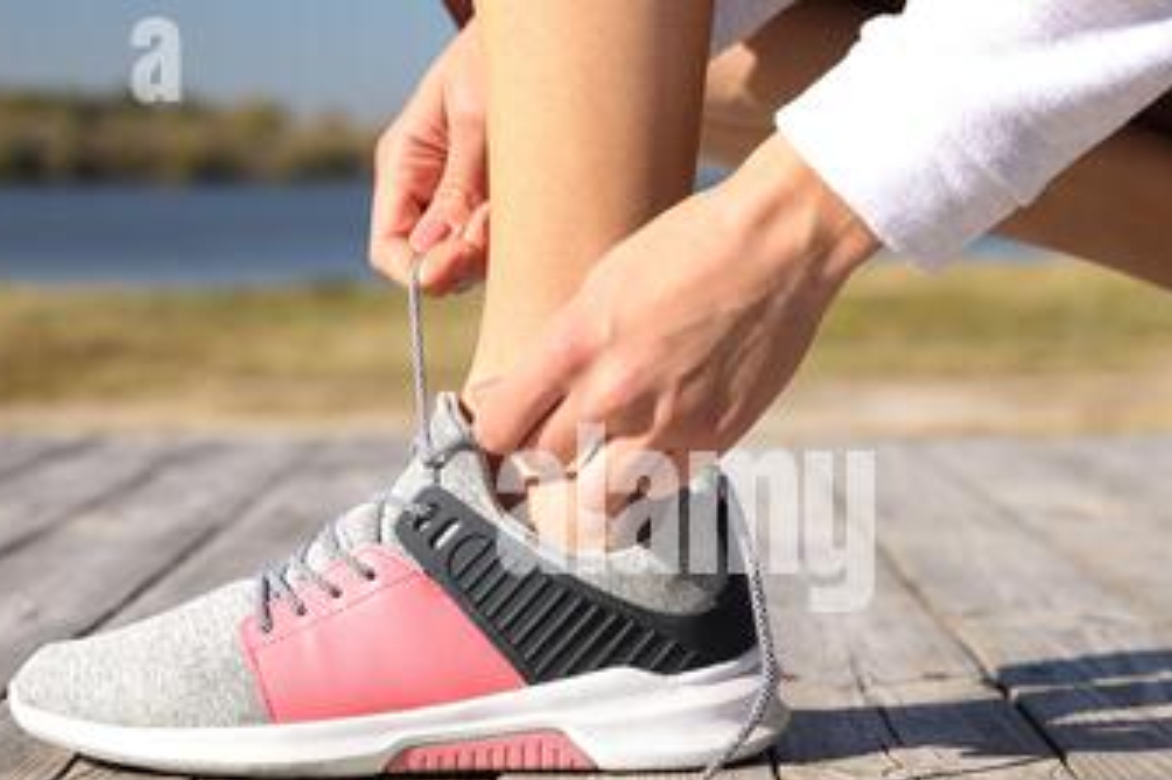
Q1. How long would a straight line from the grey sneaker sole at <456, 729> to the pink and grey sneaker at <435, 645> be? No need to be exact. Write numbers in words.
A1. Thirty millimetres.

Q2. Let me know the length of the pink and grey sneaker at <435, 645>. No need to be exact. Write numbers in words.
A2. Two hundred sixty-one millimetres.

